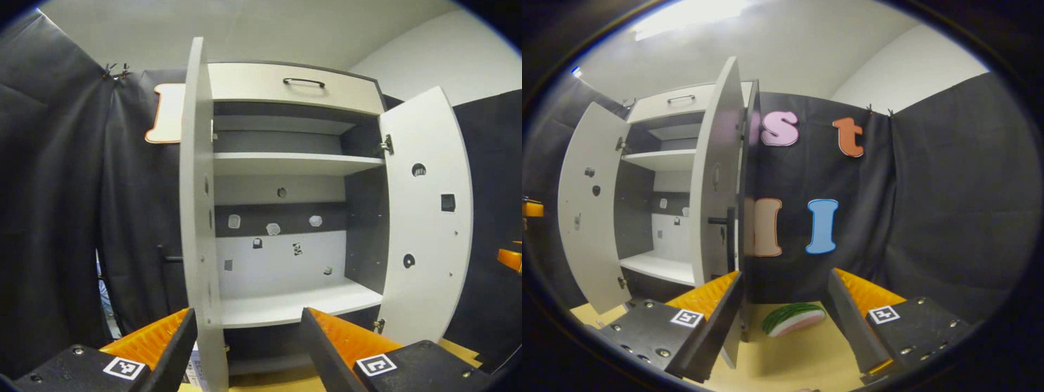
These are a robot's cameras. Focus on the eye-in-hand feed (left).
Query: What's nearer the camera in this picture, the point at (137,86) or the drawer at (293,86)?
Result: the drawer at (293,86)
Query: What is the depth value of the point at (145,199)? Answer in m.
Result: 0.759 m
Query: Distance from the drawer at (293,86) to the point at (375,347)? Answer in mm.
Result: 621 mm
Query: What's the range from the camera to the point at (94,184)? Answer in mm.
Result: 628 mm
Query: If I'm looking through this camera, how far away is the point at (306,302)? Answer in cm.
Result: 57.2 cm
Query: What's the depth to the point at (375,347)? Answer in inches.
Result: 3.0 in
